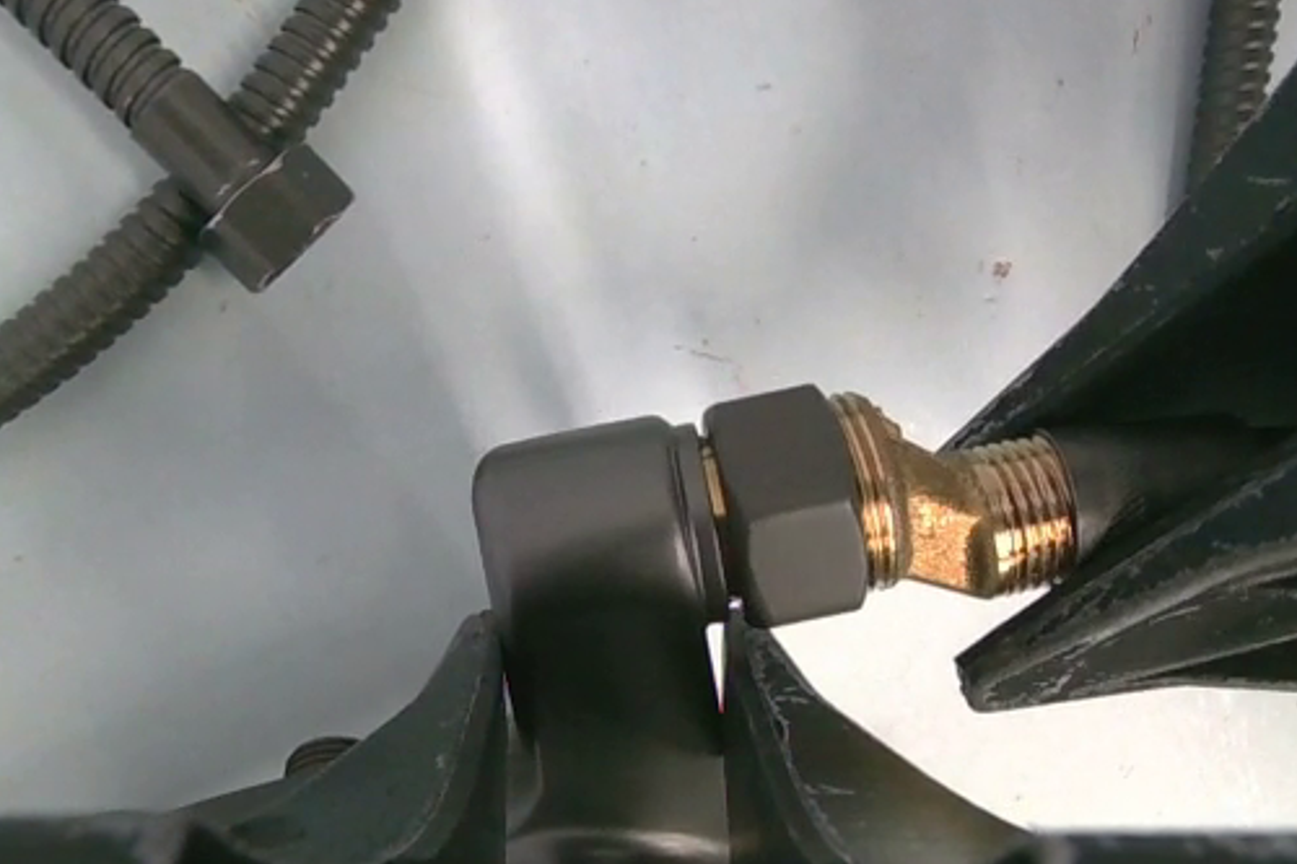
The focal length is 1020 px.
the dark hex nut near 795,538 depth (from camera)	121 millimetres
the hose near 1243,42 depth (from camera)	220 millimetres
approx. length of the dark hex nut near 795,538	29 millimetres
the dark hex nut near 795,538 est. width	16 millimetres
